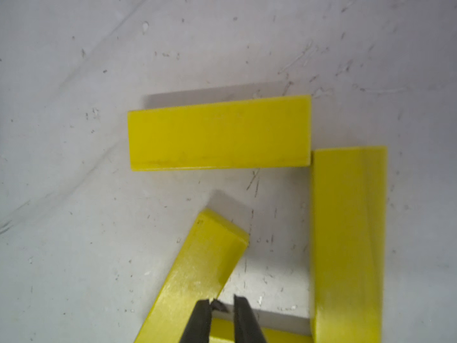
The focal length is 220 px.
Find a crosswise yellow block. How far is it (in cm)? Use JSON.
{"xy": [219, 133], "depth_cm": 10.1}
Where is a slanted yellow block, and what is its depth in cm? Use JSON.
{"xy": [199, 276], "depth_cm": 11.5}
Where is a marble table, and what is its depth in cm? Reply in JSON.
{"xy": [49, 216], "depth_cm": 14.7}
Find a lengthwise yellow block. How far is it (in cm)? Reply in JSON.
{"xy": [348, 249], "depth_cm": 9.6}
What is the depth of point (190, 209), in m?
0.12
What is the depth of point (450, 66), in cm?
9.3
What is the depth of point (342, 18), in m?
0.10
